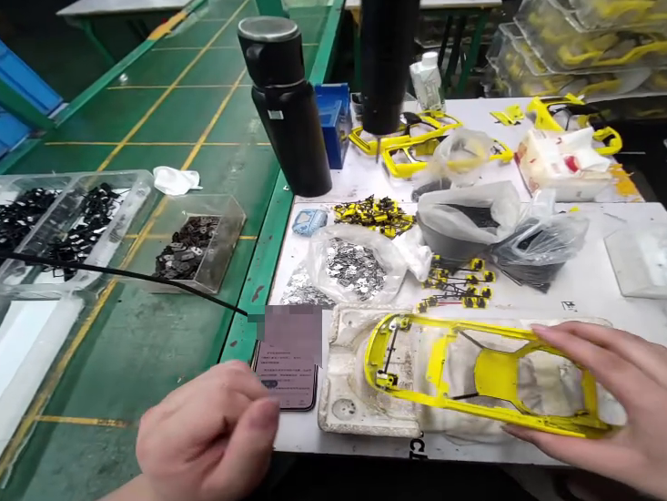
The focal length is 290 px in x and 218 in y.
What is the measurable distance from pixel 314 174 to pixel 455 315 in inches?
14.64

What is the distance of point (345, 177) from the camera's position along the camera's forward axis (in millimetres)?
582

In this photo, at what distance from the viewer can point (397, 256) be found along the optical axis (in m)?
0.381

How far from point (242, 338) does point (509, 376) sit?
316mm

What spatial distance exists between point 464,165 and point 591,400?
0.494 m

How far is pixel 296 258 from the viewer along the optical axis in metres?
0.444

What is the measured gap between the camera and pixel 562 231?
1.112 feet

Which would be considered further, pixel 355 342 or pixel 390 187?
pixel 390 187

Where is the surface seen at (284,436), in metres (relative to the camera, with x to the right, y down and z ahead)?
(-0.054, 0.267, 0.284)

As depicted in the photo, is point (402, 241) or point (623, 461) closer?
point (623, 461)

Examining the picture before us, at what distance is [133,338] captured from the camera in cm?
40.9

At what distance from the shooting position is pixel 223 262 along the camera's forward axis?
1.519 feet

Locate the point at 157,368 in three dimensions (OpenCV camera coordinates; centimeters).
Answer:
(-23.2, 20.7, 37.3)

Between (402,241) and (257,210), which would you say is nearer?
(402,241)

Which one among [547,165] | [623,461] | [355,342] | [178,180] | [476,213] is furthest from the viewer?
[178,180]

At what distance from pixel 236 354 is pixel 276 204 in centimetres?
34.6

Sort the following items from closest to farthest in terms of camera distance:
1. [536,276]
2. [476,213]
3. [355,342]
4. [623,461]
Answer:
[623,461] < [355,342] < [536,276] < [476,213]

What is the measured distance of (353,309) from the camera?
1.012 feet

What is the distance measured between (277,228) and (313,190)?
114 mm

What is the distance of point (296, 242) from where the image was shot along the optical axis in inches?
18.37

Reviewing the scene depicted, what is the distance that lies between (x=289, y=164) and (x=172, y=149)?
408 mm

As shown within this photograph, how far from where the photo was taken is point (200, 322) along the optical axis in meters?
0.415

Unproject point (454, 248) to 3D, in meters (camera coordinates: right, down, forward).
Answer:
(0.172, -0.003, 0.397)
